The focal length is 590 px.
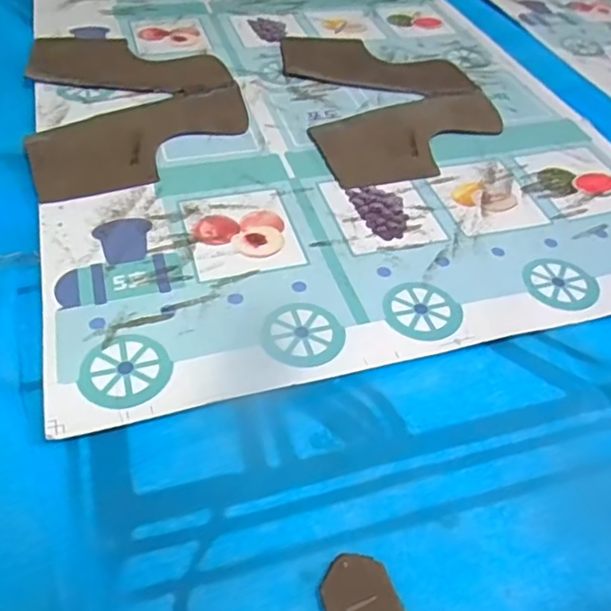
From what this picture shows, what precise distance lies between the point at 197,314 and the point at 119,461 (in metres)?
0.080

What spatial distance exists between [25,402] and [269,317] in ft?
0.376

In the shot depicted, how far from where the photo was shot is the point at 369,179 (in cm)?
37.6

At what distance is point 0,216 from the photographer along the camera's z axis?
0.328m

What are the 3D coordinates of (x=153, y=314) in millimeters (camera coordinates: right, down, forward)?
(-74, 4, 288)

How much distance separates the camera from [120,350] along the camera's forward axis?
0.272 m

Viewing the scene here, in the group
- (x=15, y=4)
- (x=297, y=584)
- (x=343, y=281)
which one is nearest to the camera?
(x=297, y=584)

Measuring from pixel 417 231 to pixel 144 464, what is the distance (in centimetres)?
20.0

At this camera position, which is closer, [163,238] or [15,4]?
[163,238]

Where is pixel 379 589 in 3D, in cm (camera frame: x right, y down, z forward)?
(2.7, 10.2, 21.3)

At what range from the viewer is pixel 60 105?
40.6 cm

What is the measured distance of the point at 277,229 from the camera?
339 mm

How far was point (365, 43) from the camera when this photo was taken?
1.668ft

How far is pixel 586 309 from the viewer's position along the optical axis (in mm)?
317

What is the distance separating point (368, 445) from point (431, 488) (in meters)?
0.031

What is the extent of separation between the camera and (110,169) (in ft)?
1.178

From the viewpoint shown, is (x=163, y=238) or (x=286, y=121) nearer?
(x=163, y=238)

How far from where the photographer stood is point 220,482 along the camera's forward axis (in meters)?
0.241

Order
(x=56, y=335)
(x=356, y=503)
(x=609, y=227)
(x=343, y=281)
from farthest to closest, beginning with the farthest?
(x=609, y=227)
(x=343, y=281)
(x=56, y=335)
(x=356, y=503)

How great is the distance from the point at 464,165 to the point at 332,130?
9.2cm

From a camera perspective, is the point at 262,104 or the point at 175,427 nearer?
the point at 175,427

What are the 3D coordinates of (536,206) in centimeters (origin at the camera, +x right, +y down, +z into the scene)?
(14.6, -6.2, 37.3)

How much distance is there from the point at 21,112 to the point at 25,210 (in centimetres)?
10.6
